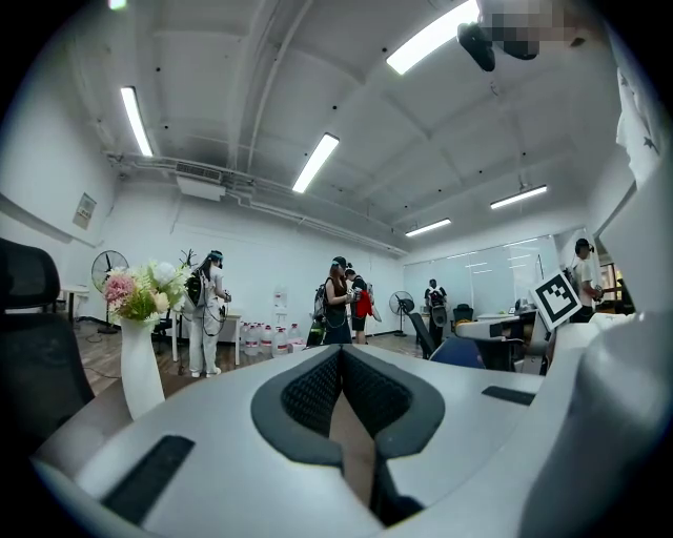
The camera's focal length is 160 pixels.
pixel (x=269, y=246) depth beyond pixel (x=332, y=290): 1.3 meters
camera-nearest of pixel (x=232, y=202) and pixel (x=278, y=374): pixel (x=278, y=374)
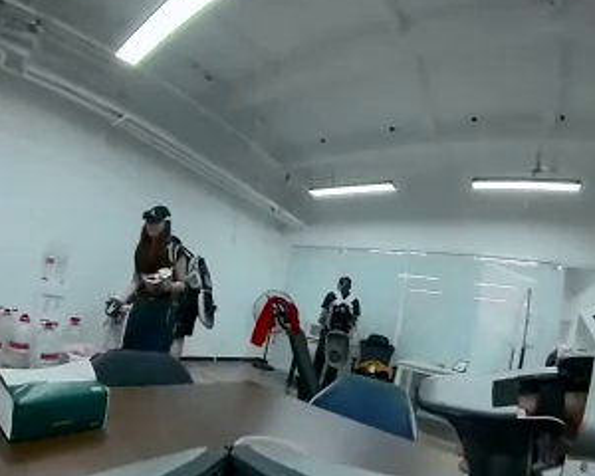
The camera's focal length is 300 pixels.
pixel (x=223, y=276) depth beyond pixel (x=58, y=342): 2.4 meters
camera-nearest of pixel (x=110, y=163) and pixel (x=381, y=363): pixel (x=110, y=163)
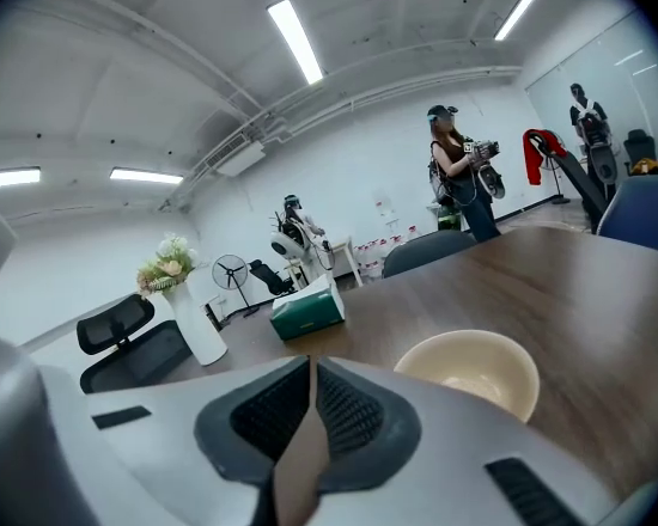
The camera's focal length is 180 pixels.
camera-nearest of pixel (x=408, y=195) and pixel (x=320, y=428): pixel (x=320, y=428)
